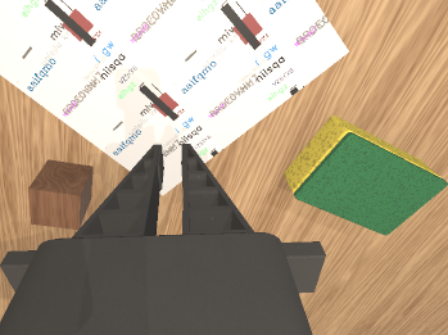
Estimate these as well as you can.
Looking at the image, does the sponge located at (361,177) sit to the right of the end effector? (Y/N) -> Y
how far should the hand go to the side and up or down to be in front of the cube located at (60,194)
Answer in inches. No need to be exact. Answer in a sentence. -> Pointing the fingers straight at the cube located at (60,194) calls for a shift of 4 inches left and 3 inches down.
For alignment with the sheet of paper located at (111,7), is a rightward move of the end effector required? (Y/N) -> N
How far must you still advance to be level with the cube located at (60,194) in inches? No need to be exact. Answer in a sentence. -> For the fingertips to be even with the cube located at (60,194), the arm must advance 2 inches.
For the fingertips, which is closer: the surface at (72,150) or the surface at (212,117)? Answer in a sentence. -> Relative to the fingertips, the closer of the surface at (72,150) and the surface at (212,117) is the surface at (212,117).
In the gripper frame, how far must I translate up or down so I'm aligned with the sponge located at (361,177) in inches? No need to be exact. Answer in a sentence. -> The end-effector-frame vertical offset from the gripper line to the sponge located at (361,177) comes out to 3 inches down.
